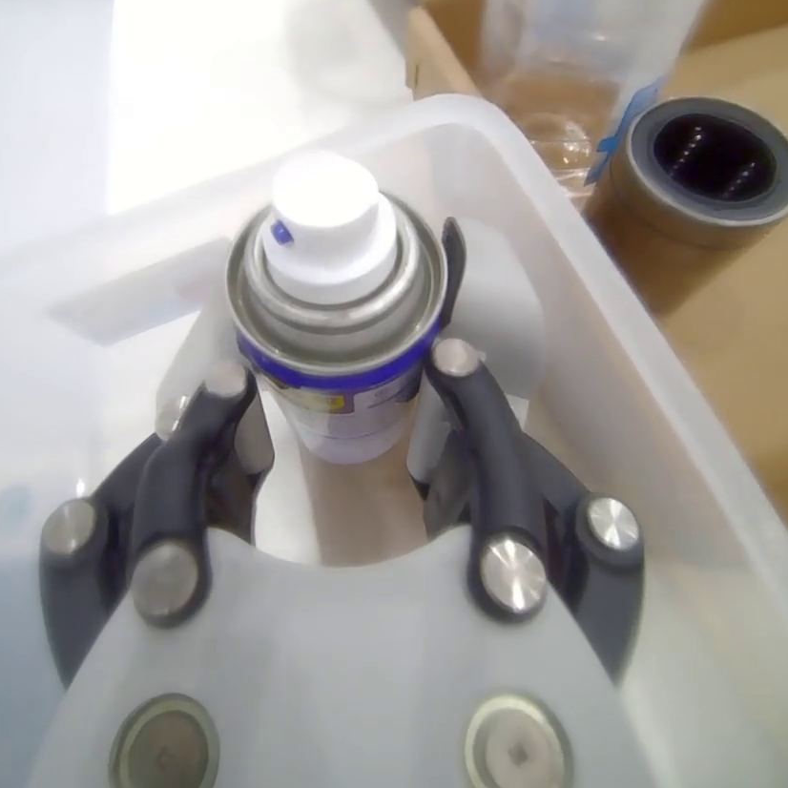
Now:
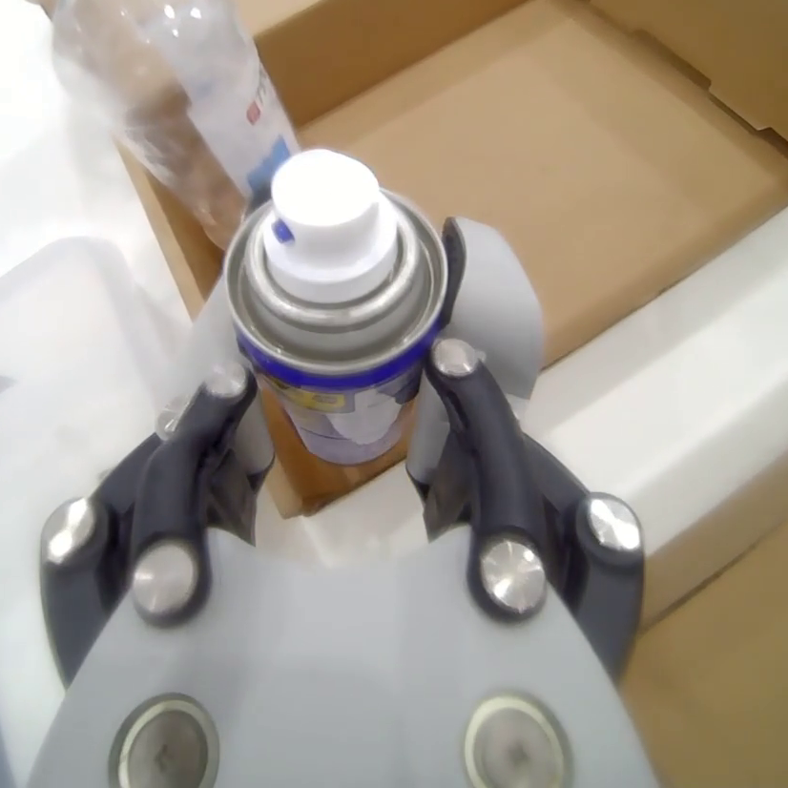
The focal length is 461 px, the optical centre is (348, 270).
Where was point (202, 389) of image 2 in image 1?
on the gripper
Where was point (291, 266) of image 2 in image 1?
moved
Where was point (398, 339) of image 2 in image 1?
moved
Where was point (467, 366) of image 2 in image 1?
moved
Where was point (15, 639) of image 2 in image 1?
hidden
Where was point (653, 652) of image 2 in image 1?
out of view
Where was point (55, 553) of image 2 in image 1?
on the gripper
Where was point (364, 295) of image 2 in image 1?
moved
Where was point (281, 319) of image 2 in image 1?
moved
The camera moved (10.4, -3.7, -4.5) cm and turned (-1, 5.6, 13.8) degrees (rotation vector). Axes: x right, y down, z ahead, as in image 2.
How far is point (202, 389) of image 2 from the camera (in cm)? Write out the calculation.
In image 1: it moves with the camera, so can't triangulate
Depth by eye: about 8.2 cm
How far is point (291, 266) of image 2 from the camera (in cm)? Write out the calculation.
In image 1: it moved, so can't triangulate
Depth by eye: about 7.0 cm
